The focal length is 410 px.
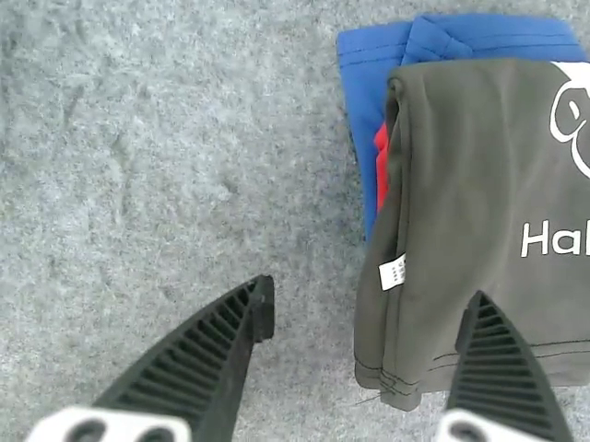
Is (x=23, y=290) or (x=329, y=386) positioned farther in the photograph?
(x=329, y=386)

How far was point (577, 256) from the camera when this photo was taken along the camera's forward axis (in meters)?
0.227

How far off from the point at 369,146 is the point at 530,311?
0.423 ft

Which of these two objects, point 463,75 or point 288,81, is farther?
point 288,81

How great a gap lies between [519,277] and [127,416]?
21.5 cm

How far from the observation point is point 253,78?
244 millimetres

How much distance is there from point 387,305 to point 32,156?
20.9 centimetres

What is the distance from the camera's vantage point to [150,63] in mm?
235

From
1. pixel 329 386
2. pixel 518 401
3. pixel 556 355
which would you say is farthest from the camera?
pixel 329 386

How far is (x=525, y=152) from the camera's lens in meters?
0.197

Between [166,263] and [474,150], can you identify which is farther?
[166,263]

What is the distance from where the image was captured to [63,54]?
228mm

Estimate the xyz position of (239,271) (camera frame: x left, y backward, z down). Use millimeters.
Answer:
(40, -256, 31)

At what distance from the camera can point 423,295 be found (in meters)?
0.198

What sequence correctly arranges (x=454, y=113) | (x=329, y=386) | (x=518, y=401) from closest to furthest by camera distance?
(x=518, y=401) → (x=454, y=113) → (x=329, y=386)

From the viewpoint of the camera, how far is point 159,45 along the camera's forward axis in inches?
9.23

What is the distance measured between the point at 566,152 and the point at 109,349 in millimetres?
277

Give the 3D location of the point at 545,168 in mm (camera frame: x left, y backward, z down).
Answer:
(-121, -210, -26)

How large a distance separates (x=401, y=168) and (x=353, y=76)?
8.5 cm

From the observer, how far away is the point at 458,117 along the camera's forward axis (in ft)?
0.589

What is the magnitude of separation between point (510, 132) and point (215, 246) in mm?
170

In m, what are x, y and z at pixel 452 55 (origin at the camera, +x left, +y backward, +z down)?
(-0.078, -0.220, -0.087)

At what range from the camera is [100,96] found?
0.233m
